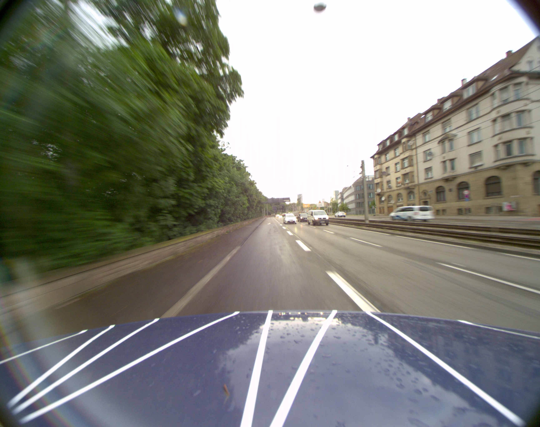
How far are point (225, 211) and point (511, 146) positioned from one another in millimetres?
33522

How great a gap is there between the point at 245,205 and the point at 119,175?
25409 mm

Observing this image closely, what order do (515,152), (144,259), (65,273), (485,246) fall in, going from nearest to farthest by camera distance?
1. (65,273)
2. (144,259)
3. (485,246)
4. (515,152)

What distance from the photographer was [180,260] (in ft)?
22.3

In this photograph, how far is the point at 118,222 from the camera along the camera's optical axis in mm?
5887

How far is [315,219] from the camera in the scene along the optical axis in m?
24.1

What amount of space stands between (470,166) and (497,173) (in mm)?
3583

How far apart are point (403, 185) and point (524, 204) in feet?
62.9

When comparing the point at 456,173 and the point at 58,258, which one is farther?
the point at 456,173

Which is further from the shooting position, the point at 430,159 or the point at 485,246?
the point at 430,159

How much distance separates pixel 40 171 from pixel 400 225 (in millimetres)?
22569

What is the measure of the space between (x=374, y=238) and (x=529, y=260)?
587 centimetres

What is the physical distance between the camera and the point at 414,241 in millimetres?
9875

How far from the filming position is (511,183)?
22284 mm

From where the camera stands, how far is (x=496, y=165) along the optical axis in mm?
23230

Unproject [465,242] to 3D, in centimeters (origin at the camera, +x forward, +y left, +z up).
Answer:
(889, -911, -125)

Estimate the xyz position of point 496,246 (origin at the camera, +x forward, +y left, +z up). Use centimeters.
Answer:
(765, -908, -123)

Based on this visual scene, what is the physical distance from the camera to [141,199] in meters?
6.27

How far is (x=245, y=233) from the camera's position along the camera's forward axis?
1609 cm

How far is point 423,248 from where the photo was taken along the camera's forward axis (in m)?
8.16

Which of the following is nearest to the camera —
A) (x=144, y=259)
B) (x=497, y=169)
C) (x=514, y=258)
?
(x=144, y=259)

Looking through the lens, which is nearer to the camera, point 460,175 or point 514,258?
point 514,258

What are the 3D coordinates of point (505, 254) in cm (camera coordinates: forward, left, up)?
(644, -796, -132)
